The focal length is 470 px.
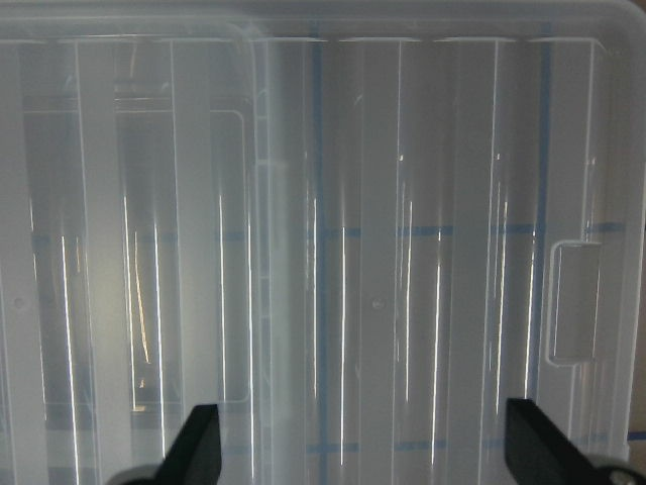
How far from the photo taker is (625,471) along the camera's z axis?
101 millimetres

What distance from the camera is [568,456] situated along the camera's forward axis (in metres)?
0.112

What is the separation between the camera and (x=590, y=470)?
10.8 cm

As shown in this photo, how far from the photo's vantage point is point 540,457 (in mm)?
121

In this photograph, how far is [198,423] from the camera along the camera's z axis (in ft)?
0.428

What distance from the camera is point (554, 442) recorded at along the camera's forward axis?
0.387ft

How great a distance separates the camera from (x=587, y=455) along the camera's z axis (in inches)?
11.51

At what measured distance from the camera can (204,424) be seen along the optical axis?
13.0cm
